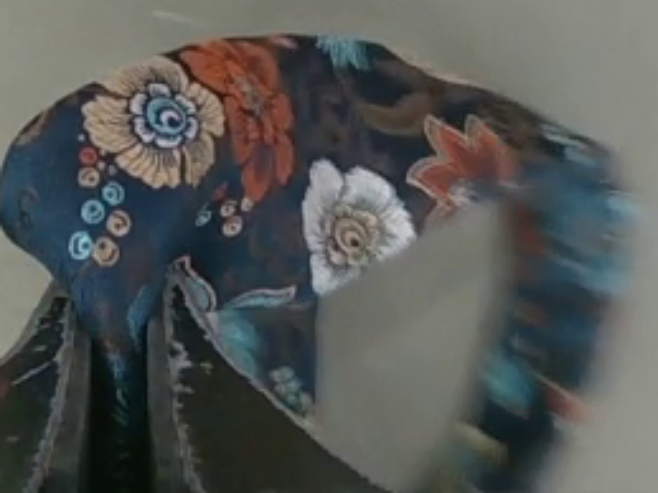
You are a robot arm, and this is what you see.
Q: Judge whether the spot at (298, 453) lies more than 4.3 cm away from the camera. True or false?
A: True.
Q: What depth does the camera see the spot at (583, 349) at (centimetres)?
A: 29.9 cm.
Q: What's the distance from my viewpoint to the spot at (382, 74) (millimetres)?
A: 182 mm.
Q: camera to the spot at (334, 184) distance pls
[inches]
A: 6.6 in.
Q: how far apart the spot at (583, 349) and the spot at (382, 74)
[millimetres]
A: 144 mm.
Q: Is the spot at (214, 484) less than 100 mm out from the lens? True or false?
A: True.
